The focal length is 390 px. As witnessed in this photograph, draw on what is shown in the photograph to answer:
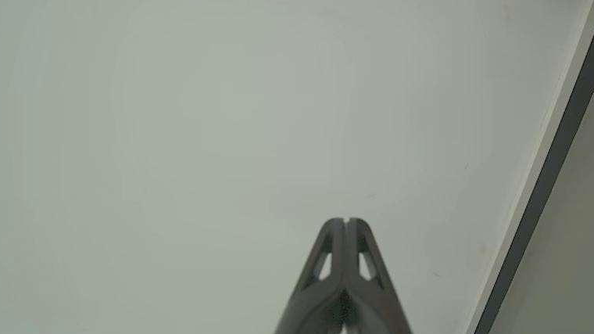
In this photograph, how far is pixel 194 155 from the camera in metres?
0.73

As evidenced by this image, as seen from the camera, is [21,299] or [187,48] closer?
[187,48]

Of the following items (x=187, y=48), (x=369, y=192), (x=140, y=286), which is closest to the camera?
(x=187, y=48)

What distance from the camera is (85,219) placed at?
80.6 centimetres

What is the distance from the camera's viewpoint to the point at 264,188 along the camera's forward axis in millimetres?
757

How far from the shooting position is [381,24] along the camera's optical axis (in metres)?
0.61

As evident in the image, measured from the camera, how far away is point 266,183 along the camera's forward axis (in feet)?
2.47

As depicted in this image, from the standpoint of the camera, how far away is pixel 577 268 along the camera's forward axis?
625 millimetres

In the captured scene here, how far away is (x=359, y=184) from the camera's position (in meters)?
0.74

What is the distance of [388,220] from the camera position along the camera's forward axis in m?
0.77

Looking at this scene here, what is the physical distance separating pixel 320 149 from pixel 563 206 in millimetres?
487

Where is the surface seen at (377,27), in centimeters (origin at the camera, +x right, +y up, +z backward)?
(12.6, 21.7, -61.3)

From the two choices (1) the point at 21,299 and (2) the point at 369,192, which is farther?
(1) the point at 21,299

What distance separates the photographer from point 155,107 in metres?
0.69

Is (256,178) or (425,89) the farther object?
(256,178)

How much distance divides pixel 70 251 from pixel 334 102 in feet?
2.05

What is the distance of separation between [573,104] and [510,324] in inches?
20.53

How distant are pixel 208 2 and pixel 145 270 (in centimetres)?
56.2

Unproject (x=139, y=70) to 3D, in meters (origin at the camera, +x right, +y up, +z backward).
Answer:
(-0.249, 0.151, -0.668)

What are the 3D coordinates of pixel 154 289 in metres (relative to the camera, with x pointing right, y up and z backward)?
(-0.320, -0.277, -0.888)

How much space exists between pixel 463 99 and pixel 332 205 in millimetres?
314

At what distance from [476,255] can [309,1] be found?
618mm

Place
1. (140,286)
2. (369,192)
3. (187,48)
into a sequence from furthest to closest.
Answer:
(140,286) → (369,192) → (187,48)
